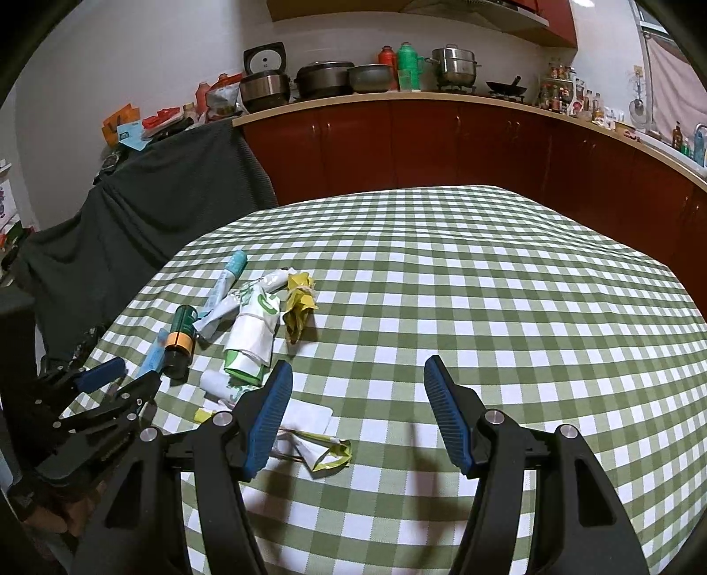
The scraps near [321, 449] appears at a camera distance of 0.120 meters.
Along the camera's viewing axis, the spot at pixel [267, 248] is 0.310 meters out.
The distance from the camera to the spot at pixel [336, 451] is 0.124 meters.
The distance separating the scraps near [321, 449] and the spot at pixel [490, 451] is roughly 0.087 meters.
